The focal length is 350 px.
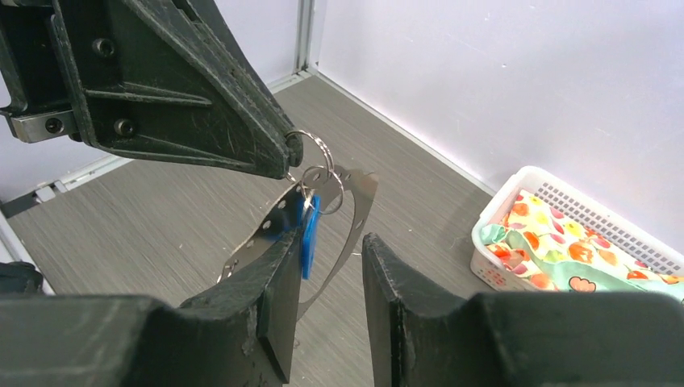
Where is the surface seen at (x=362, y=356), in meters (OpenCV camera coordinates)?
(0.036, 0.231, 0.506)

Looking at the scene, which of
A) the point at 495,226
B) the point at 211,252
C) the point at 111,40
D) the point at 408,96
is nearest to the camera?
the point at 111,40

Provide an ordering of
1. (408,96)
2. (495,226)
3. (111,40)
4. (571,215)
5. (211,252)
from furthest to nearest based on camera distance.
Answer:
(408,96), (571,215), (211,252), (495,226), (111,40)

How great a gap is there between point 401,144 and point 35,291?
68.5 cm

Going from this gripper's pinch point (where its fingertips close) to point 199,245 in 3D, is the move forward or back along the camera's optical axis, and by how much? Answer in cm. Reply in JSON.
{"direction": "forward", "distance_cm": 42.7}

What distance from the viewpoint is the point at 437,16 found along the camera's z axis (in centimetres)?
67.0

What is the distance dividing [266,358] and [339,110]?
0.818 meters

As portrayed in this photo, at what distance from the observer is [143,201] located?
2.001ft

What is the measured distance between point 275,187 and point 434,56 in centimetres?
42.2

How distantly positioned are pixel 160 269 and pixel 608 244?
77.0 centimetres

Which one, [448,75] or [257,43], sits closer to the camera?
[448,75]

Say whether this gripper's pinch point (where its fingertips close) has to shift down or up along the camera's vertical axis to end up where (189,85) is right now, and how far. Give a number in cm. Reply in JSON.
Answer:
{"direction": "up", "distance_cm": 5.9}

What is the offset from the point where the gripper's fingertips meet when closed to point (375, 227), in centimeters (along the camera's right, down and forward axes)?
(7.4, 3.8, 50.5)

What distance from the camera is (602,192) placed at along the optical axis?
0.630m

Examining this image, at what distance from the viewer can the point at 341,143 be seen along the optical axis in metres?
0.782

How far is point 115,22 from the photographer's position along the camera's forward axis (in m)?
0.126

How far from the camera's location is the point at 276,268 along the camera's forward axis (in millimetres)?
99

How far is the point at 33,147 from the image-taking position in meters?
0.598

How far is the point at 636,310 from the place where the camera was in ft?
0.112

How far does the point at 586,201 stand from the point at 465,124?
272 mm

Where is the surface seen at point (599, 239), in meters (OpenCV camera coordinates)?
(0.478, 0.075, 0.630)

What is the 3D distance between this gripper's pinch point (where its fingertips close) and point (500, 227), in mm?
458

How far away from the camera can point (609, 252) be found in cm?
61.2

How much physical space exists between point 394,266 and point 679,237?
2.448 feet

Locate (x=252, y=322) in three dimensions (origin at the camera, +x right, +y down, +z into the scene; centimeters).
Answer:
(-1.6, 2.4, 6.5)

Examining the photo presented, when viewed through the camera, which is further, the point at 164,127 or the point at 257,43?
the point at 257,43

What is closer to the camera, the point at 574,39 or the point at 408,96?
the point at 574,39
